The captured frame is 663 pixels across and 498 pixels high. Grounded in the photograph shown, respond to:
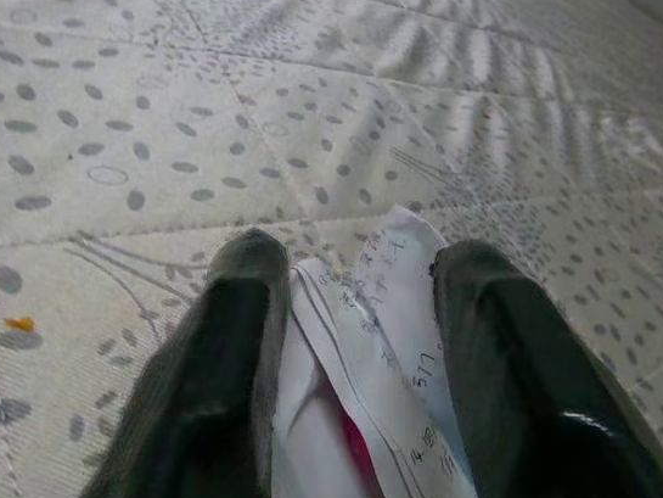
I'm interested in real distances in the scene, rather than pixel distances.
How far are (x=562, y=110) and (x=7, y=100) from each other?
1.288 ft

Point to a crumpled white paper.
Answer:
(385,352)

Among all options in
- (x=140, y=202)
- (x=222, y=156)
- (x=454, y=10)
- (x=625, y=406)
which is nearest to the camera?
(x=625, y=406)

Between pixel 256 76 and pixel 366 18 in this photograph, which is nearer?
pixel 256 76

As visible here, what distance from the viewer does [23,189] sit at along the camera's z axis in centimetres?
14.2

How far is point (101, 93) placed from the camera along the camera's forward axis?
18.1cm

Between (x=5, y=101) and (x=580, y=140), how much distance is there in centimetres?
37.5

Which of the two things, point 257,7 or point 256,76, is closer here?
point 256,76

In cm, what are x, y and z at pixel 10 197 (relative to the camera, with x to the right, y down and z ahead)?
(-9.3, -1.5, 13.8)

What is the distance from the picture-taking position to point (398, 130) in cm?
26.1

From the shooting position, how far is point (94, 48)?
195mm

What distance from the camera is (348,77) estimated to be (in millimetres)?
274

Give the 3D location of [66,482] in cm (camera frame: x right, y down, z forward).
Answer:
(-5.7, 5.0, 10.4)

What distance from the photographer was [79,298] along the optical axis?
129 millimetres

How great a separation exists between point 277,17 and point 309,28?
0.067ft

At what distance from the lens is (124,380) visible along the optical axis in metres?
0.122

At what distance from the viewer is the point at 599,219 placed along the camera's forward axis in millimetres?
306

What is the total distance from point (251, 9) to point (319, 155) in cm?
11.8
